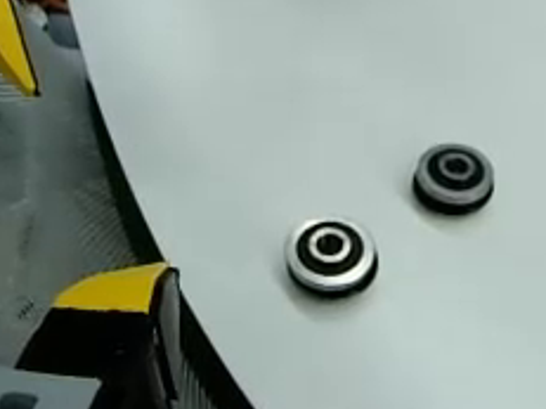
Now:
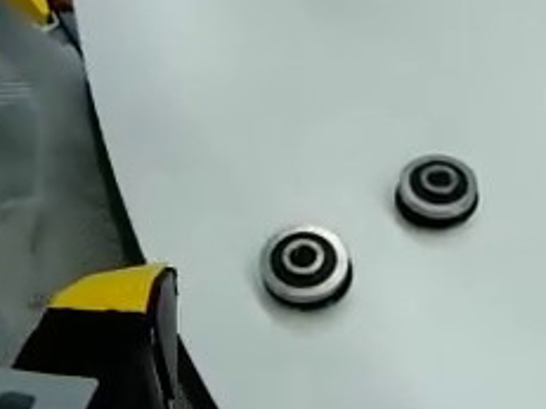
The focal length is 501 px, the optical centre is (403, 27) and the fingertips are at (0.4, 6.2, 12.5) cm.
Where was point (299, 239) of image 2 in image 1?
[324, 229]
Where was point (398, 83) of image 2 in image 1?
[404, 77]
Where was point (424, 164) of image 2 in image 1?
[440, 152]
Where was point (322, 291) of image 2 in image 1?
[349, 279]
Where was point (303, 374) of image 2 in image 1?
[331, 364]
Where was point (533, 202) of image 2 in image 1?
[541, 191]
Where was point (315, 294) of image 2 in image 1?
[343, 282]
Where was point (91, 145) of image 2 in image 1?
[94, 143]
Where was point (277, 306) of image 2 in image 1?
[304, 295]
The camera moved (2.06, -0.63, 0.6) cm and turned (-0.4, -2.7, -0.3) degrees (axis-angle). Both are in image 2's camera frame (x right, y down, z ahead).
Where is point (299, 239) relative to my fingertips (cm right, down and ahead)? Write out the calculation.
Match in image 1: (324, 229)
Lens distortion: noticeable, but triangulation still works here
Corrected for the turn = (324, 229) rotated by (0.4, 2.7, 0.3) degrees = (347, 223)
Parallax in x = 347 - 299 = 48 px
Pixels from centre = 347 - 403 = -56 px
Depth = (focal length * move right - pixels from centre * move ahead) / parallax = (501 * 2.06 - (-56) * 0.6) / 48 = (1032.06 - (-33.6)) / 48 = 1065.66 / 48 = 22.2 cm
Right of the camera ≈ -5.0 cm
Down from the camera ≈ 10.2 cm
From the fingertips = (right, down, depth) - fingertips = (-5.0, 10.2, 22.2) - (0.4, 6.2, 12.5) = (-5.4, 4.0, 9.7) cm
Between the fingers? no
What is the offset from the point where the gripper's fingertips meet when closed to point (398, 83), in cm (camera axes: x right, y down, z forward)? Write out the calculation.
Match in image 1: (404, 77)
Lens distortion: small
Corrected for the turn = (404, 77) rotated by (0.4, 2.7, 0.3) degrees = (427, 74)
Parallax in x = 427 - 398 = 29 px
Pixels from centre = 427 - 403 = 24 px
Depth = (focal length * move right - pixels from centre * move ahead) / parallax = (501 * 2.06 - 24 * 0.6) / 29 = (1032.06 - 14.4) / 29 = 1017.66 / 29 = 35.1 cm
Right of the camera = (x - centre x) * depth / focal length = (398 - 403) * 35.1 / 501 = -0.4 cm
Down from the camera = (y - centre y) * depth / focal length = (83 - 27) * 35.1 / 501 = 3.9 cm
From the fingertips = (right, down, depth) - fingertips = (-0.4, 3.9, 35.1) - (0.4, 6.2, 12.5) = (-0.8, -2.3, 22.6) cm
Between the fingers? no
